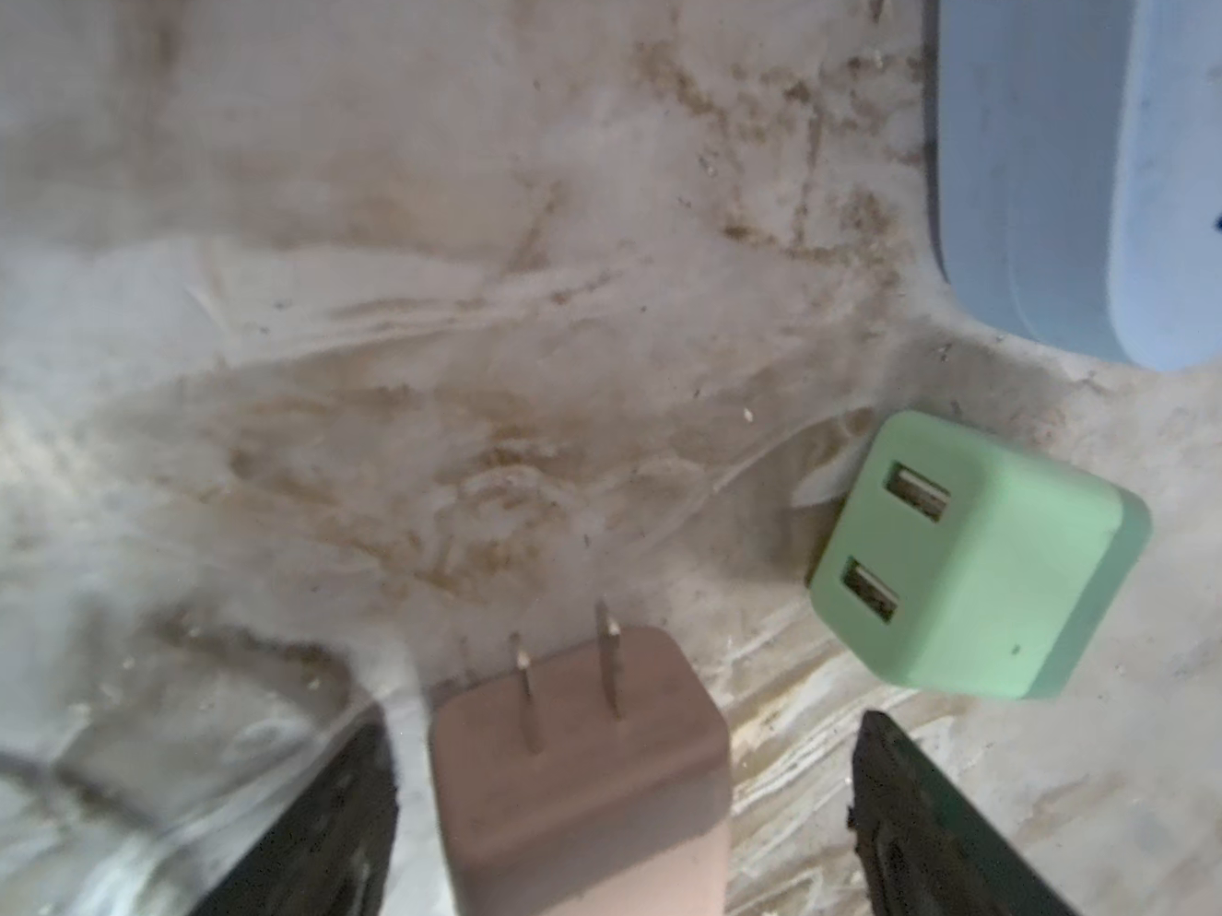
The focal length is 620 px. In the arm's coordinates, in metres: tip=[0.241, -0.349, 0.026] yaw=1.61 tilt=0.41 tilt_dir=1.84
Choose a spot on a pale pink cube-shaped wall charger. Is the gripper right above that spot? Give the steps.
Pale pink cube-shaped wall charger: at (575, 793)
Where the gripper would land: (614, 752)
Gap right in the picture: about -0.011 m
Gap up in the picture: about 0.011 m, ignoring height (the point only appears below the landing spot because of the viewpoint)
Picture right, in the arm's axes = (cos(yaw), sin(yaw)) = (cos(1.61), sin(1.61)) = (-0.039, 0.999)
Picture up, in the arm's axes = (-sin(yaw), cos(yaw)) = (-0.999, -0.039)
Move = gap right * picture right + gap up * picture up = -0.011 * (-0.039, 0.999) + 0.011 * (-0.999, -0.039) = (-0.011, -0.011) m
New position = tip + move = (0.241, -0.349) + (-0.011, -0.011) = (0.230, -0.360) m
Length of the move = sqrt((-0.011)^2 + (-0.011)^2) = 0.016 m
Lined up (within 0.02 m)? 0.016 < 0.02, so yes
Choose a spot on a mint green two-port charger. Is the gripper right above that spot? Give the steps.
Mint green two-port charger: at (977, 565)
Where the gripper would land: (614, 752)
Gap right in the picture: about 0.055 m
Gap up in the picture: about 0.025 m
Picture right, in the arm's axes = (cos(yaw), sin(yaw)) = (cos(1.61), sin(1.61)) = (-0.039, 0.999)
Picture up, in the arm's axes = (-sin(yaw), cos(yaw)) = (-0.999, -0.039)
Move = gap right * picture right + gap up * picture up = 0.055 * (-0.039, 0.999) + 0.025 * (-0.999, -0.039) = (-0.027, 0.054) m
New position = tip + move = (0.241, -0.349) + (-0.027, 0.054) = (0.214, -0.295) m
Length of the move = sqrt((-0.027)^2 + 0.054^2) = 0.060 m
Lined up (within 0.02 m)? 0.060 >= 0.02, so no
